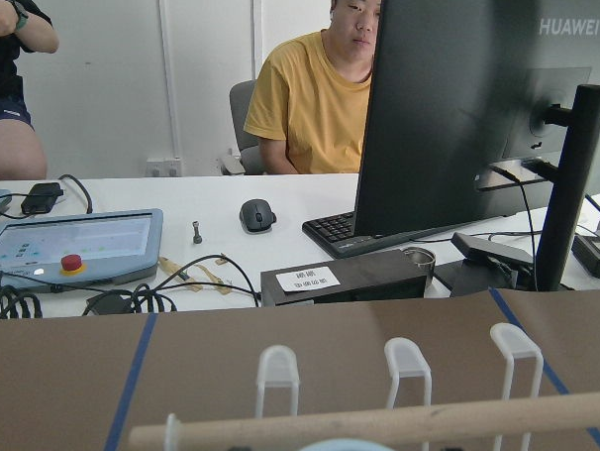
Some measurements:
Need depth of the point at (73, 378) from the camera.
1: 43.2 centimeters
2: 80.4 centimeters
3: 23.2 centimeters
1

Need depth of the point at (263, 35) from the camera.
1: 578.1 centimeters
2: 360.1 centimeters
3: 928.2 centimeters
4: 224.3 centimeters
4

Need depth of the point at (284, 229) from the camera.
1: 418.2 centimeters
2: 92.5 centimeters
3: 889.2 centimeters
4: 196.7 centimeters
2

Need depth of the point at (360, 387) from the camera.
1: 24.2 centimeters
2: 42.6 centimeters
3: 74.9 centimeters
4: 131.7 centimeters
2

Need depth of the point at (446, 249) from the camera.
1: 126.4 centimeters
2: 186.4 centimeters
3: 85.7 centimeters
4: 274.9 centimeters
3

Need depth of the point at (27, 176) from the camera.
1: 123.9 centimeters
2: 61.3 centimeters
1

Could you estimate how far the point at (148, 99) is from the camera?
1: 21.8 centimeters
2: 47.7 centimeters
3: 104.5 centimeters
4: 228.9 centimeters
4

